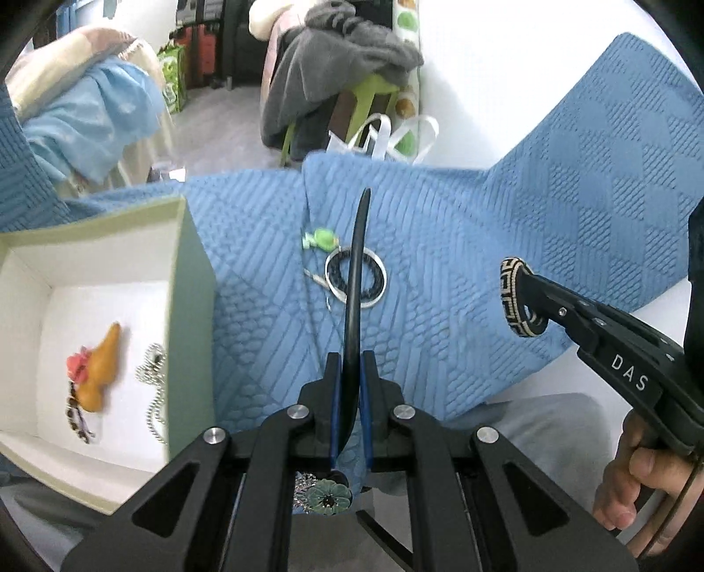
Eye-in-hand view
- For this image, determine the depth of pixel [125, 228]. In mm, please.
= 130
- How far back from the lens is pixel [202, 484]? In mm, please.
= 46
- Checking: how far is pixel [434, 287] from my camera right now? In mm, please.
= 292
- Let me know the depth of pixel [129, 365]. In mm, please.
= 172
- Estimate how far from the lens pixel [435, 274] is. In mm, please.
= 301
- Taking 110 mm as the threshold, is pixel [384, 334] beyond it from the camera? Answer yes or no.
= Yes
